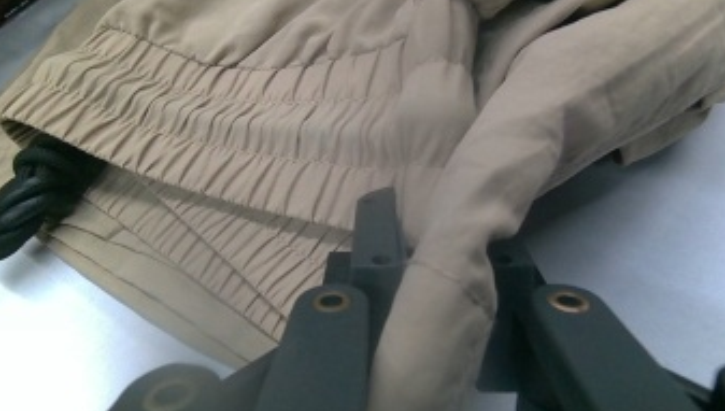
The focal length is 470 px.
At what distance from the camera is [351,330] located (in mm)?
66

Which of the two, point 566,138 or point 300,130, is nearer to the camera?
point 566,138

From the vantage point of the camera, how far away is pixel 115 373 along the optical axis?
0.15 metres

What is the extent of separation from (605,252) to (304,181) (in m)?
0.09

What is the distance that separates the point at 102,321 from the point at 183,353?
4.1 centimetres

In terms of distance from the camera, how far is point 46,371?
0.16 metres

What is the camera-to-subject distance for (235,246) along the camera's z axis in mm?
150

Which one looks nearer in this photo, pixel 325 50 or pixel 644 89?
pixel 644 89

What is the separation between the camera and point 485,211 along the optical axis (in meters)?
0.07

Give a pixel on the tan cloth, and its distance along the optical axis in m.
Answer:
[433,298], 0.070 m

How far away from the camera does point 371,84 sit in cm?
15.1

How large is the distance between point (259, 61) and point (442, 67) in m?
0.10

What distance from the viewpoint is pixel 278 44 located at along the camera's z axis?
0.591 feet

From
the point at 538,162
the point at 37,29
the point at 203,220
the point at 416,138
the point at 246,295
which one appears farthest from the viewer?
the point at 37,29

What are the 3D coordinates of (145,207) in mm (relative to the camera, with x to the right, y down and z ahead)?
(-81, 1, 177)

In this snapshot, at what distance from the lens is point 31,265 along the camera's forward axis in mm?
185

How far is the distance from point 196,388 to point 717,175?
141 millimetres

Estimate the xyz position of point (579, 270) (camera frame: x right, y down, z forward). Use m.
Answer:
(0.059, 0.018, 0.125)

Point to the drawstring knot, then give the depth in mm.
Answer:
(29, 201), 182 mm
